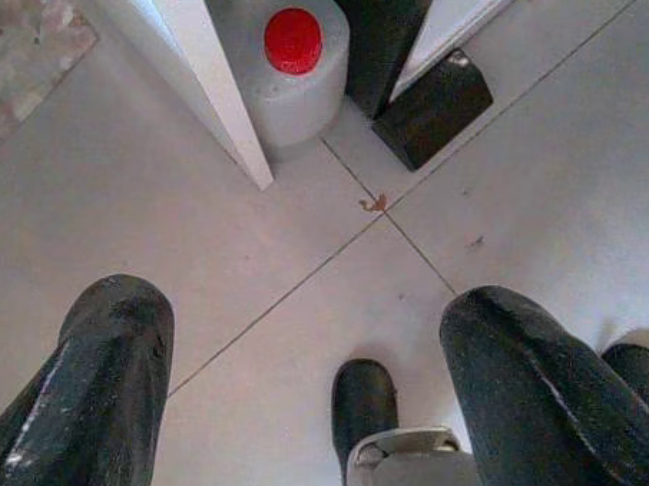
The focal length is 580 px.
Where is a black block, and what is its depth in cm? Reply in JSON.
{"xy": [430, 109], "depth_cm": 60.9}
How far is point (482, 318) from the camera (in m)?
0.09
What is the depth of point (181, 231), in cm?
66.7
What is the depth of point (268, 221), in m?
0.66
